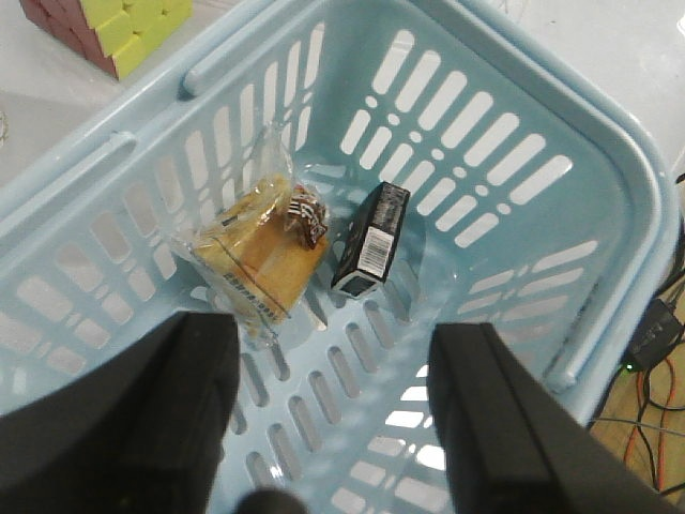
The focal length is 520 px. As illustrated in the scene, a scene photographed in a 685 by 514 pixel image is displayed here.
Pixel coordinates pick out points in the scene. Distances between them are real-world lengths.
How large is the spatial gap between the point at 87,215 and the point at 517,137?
0.225 meters

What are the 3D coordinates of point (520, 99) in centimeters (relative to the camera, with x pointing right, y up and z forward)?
(9.5, 7.2, 28.3)

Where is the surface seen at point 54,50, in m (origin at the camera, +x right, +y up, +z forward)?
(-0.226, 0.142, 0.413)

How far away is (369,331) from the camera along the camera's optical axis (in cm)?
38.7

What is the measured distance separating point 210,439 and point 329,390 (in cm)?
28.8

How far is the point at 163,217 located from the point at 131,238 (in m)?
0.022

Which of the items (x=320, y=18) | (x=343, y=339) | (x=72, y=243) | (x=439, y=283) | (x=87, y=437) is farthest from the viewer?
(x=439, y=283)

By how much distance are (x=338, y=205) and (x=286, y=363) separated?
0.423ft

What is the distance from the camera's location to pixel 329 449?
354 millimetres

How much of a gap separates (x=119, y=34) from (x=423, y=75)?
0.728 ft

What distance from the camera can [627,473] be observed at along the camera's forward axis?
0.234 ft

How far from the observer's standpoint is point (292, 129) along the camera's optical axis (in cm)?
36.4

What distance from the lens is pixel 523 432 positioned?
8.0 cm

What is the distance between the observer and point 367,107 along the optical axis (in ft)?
1.174

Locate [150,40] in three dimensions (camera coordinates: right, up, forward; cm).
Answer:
(-15.2, 15.2, 41.5)

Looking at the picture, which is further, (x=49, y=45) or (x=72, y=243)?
(x=49, y=45)

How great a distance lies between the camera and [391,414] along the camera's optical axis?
373mm

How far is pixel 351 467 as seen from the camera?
0.339 m

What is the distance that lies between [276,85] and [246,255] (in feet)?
0.333

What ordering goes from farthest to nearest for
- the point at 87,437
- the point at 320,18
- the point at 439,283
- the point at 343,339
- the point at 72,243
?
the point at 439,283, the point at 343,339, the point at 320,18, the point at 72,243, the point at 87,437

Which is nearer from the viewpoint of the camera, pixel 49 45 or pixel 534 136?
pixel 534 136

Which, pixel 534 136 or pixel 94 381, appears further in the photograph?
pixel 534 136

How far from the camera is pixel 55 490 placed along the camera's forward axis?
0.062 meters
